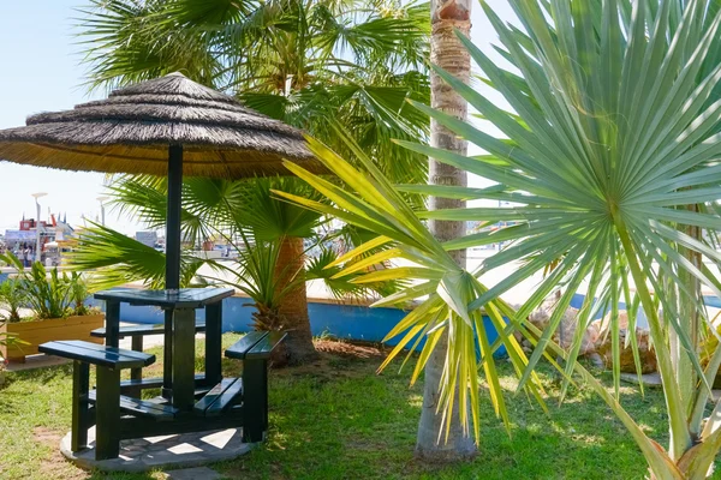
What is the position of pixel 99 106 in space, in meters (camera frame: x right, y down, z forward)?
(-1.83, -0.94, 4.42)

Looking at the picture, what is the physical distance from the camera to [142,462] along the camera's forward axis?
401 cm

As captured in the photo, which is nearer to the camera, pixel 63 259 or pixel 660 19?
pixel 660 19

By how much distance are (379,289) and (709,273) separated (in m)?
4.83

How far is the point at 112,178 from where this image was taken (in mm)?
7965

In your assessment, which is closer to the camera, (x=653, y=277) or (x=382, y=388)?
(x=653, y=277)

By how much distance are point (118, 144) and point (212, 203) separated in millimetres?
2748

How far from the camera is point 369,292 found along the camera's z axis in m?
7.60

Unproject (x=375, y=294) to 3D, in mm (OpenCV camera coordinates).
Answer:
(181, 660, 7613)

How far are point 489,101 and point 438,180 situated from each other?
6.93ft

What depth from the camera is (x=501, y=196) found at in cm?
208

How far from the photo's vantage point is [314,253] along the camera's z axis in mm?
7277

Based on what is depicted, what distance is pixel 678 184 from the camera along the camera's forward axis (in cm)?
164

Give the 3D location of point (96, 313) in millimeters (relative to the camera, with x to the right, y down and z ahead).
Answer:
(-3471, 972, 8305)

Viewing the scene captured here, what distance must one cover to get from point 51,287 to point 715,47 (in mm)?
7762

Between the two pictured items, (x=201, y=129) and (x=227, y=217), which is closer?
(x=201, y=129)

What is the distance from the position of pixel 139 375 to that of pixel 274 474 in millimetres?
2011

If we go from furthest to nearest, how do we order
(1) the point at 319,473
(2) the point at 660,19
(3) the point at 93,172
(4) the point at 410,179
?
1. (4) the point at 410,179
2. (3) the point at 93,172
3. (1) the point at 319,473
4. (2) the point at 660,19

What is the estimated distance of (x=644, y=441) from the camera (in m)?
2.15

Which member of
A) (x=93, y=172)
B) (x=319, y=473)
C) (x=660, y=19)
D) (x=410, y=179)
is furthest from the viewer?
(x=410, y=179)

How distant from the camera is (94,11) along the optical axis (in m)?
7.67

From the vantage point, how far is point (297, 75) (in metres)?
7.62

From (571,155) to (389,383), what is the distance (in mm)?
4913
